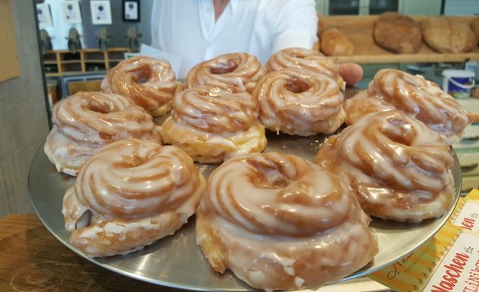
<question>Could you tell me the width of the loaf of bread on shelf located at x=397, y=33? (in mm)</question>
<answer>250 millimetres</answer>
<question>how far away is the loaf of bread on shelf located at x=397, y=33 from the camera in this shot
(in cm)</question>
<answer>299.3 centimetres</answer>
